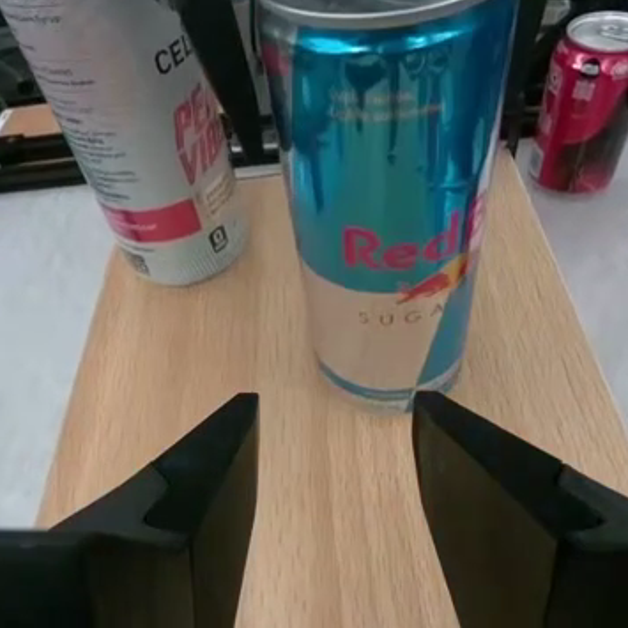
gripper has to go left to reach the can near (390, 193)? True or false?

False.

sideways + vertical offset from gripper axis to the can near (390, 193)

Right 0.6 in and up 1.5 in.

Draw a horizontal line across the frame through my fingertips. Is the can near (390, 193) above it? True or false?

True.

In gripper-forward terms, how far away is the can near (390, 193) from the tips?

About 1.2 in.

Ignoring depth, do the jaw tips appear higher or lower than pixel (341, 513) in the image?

Higher.

